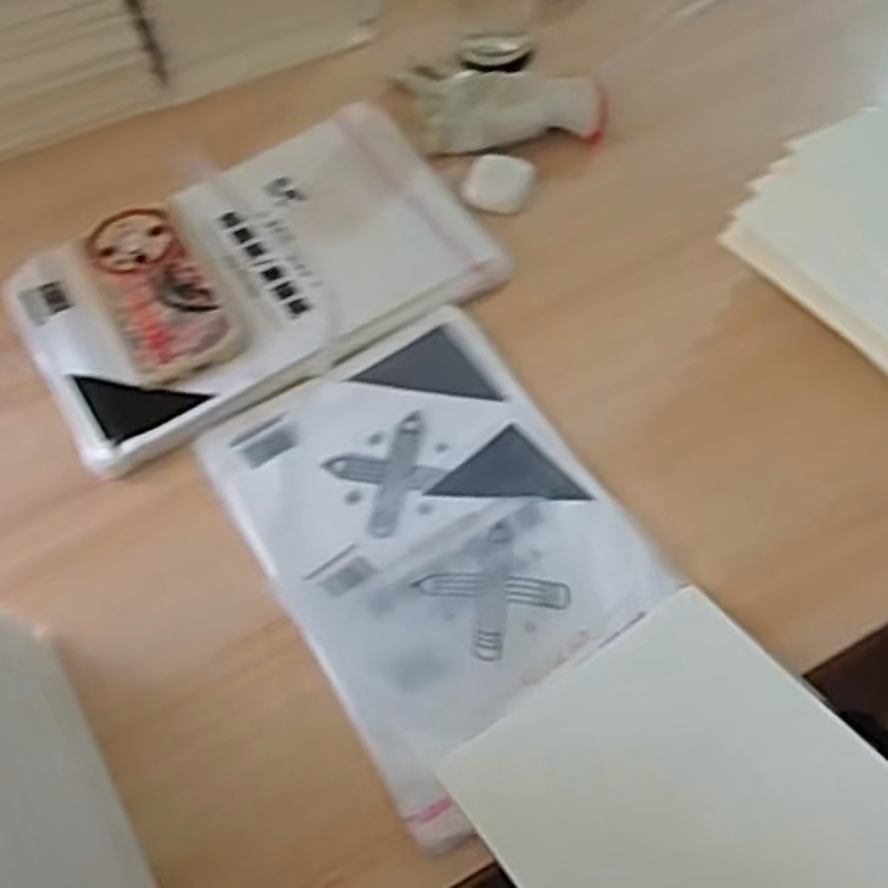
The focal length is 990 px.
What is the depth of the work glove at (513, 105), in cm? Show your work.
Edges: (407, 111), (605, 111)
True size ≈ 16.5 cm
Apparent size = 605 - 407 = 198 px
Depth = focal length * true size / apparent size = 990 * 16.5 / 198 = 82.5 cm
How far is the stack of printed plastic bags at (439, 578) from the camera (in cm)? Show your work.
Edges: (232, 419), (468, 835)
True size ≈ 30.7 cm
Apparent size = sqrt((468 - 232)^2 + (835 - 419)^2) = 478 px
Depth = focal length * true size / apparent size = 990 * 30.7 / 478 = 63.6 cm
